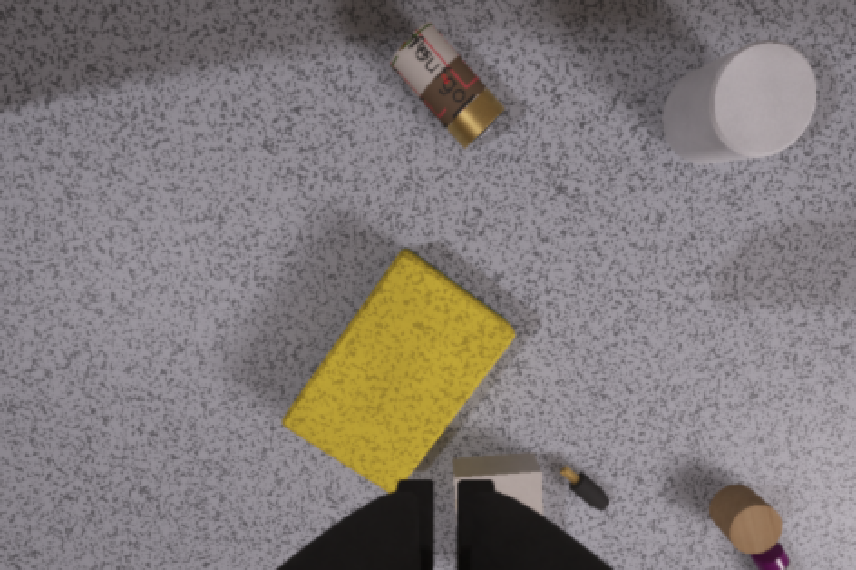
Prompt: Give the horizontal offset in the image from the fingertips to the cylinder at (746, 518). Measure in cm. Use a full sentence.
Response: The left-right offset of the cylinder at (746, 518) with respect to the end effector is 16 centimeters to the right.

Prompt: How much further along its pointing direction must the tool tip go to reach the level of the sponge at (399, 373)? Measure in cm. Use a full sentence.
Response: Measured along the approach axis, the fingertips are short of the sponge at (399, 373) by 18 centimeters.

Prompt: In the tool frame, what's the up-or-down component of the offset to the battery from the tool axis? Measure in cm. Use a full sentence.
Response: To bring the jaws onto the battery vertically in the wrist view, the gripper should travel 12 centimeters up.

